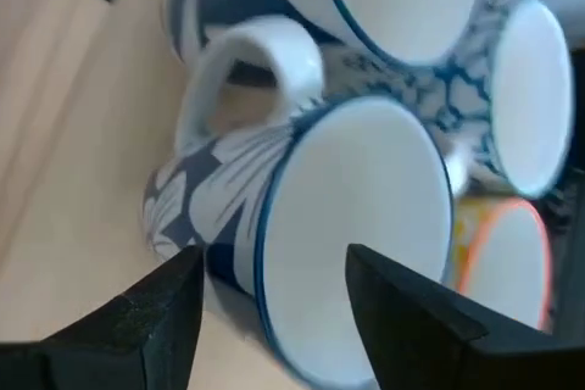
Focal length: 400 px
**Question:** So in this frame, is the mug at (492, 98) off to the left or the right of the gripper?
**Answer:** Right

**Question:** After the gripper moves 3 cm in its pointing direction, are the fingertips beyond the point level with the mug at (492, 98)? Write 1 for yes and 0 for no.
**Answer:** 0

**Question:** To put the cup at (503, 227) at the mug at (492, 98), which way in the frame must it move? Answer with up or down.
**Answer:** Up

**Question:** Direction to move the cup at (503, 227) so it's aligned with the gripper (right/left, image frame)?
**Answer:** Left

